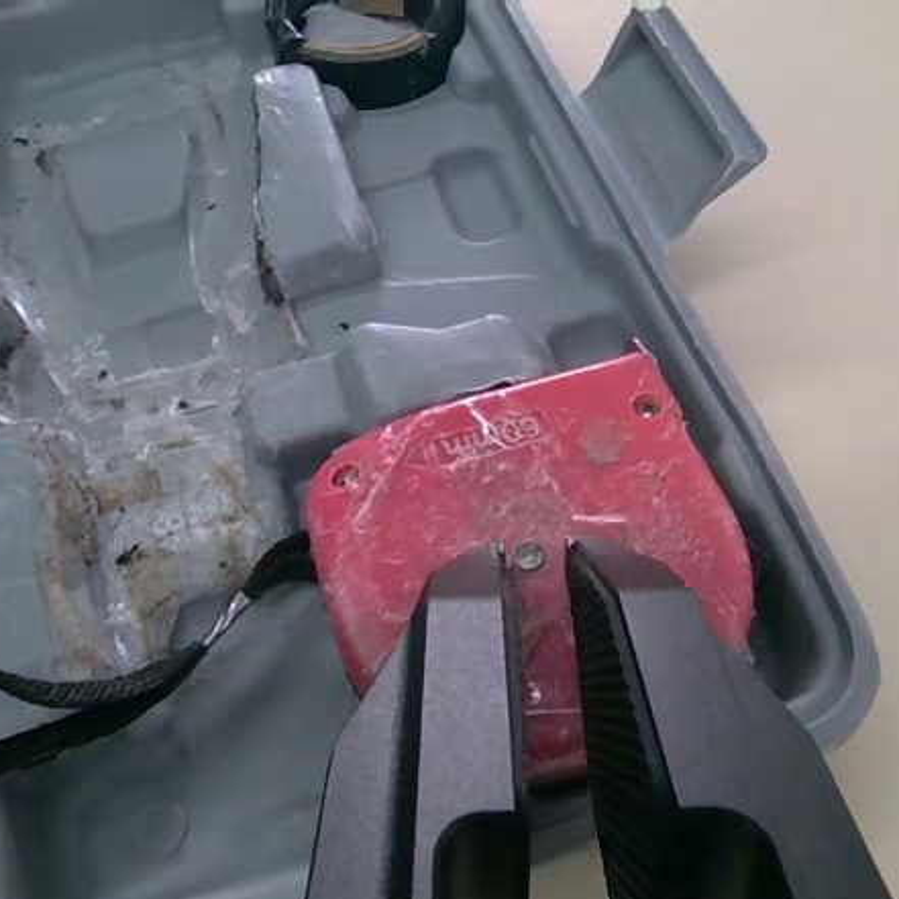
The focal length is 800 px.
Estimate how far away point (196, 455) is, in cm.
14.4
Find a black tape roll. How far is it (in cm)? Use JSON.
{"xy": [382, 76], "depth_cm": 17.4}
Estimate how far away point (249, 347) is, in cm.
15.6
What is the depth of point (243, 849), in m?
0.110
